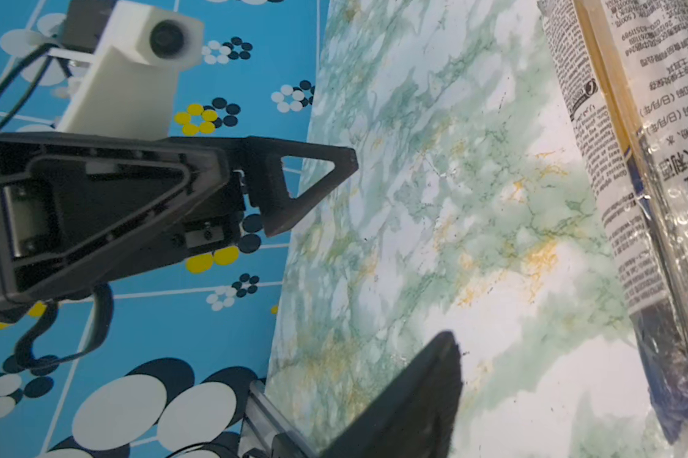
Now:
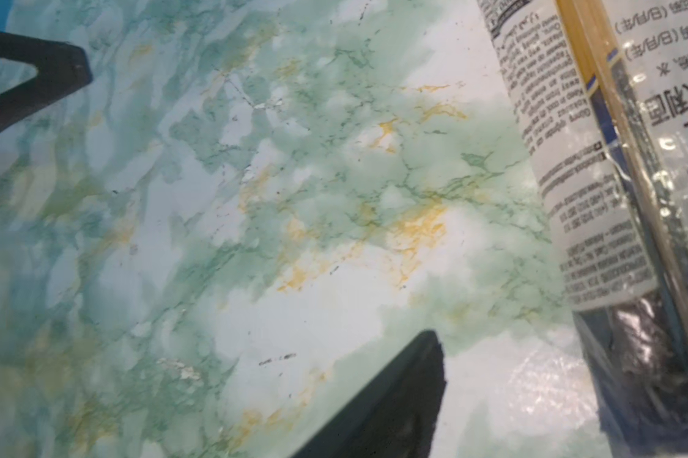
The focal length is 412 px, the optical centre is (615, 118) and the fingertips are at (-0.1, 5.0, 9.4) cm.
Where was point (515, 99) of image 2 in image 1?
[584, 163]
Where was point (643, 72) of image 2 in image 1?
[657, 143]
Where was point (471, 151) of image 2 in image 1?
[571, 199]
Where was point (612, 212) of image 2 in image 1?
[639, 242]
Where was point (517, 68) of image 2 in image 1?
[583, 143]
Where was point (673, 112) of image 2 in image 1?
[676, 171]
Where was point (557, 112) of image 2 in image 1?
[606, 173]
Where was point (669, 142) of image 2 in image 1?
[674, 192]
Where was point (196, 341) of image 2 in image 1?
[412, 342]
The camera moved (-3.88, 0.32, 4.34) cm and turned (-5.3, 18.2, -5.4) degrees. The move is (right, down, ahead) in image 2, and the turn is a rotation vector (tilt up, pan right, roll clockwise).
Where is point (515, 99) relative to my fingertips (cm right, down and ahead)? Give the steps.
Same point in image 1: (584, 163)
Lens distortion: small
Corrected for the turn = (584, 163) rotated by (5.3, -18.2, 5.4) degrees = (442, 117)
Parallax in x = 442 - 515 = -73 px
Pixels from centre = 442 - 615 = -173 px
Depth = (focal length * move right - pixels from centre * move ahead) / parallax = (412 * (-3.88) - (-173) * 4.34) / (-73) = (-1598.56 - (-750.82)) / (-73) = -847.74 / (-73) = 11.6 cm
Right of the camera = (x - centre x) * depth / focal length = (515 - 615) * 11.6 / 412 = -2.8 cm
Down from the camera = (y - centre y) * depth / focal length = (99 - 118) * 11.6 / 412 = -0.5 cm
Offset = (right, down, depth) - fingertips = (-2.8, -0.5, 11.6) - (-0.1, 5.0, 9.4) = (-2.7, -5.5, 2.2) cm
Between the fingers? no
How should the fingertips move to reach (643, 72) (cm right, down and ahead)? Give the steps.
Same point in image 1: (657, 143)
Lens distortion: small
Corrected for the turn = (657, 143) rotated by (5.3, -18.2, 5.4) degrees = (524, 102)
Parallax in x = 524 - 643 = -119 px
Pixels from centre = 524 - 615 = -91 px
Depth = (focal length * move right - pixels from centre * move ahead) / parallax = (412 * (-3.88) - (-91) * 4.34) / (-119) = (-1598.56 - (-394.94)) / (-119) = -1203.62 / (-119) = 10.1 cm
Right of the camera = (x - centre x) * depth / focal length = (643 - 615) * 10.1 / 412 = 0.7 cm
Down from the camera = (y - centre y) * depth / focal length = (72 - 118) * 10.1 / 412 = -1.1 cm
Offset = (right, down, depth) - fingertips = (0.7, -1.1, 10.1) - (-0.1, 5.0, 9.4) = (0.8, -6.1, 0.7) cm
Between the fingers? no
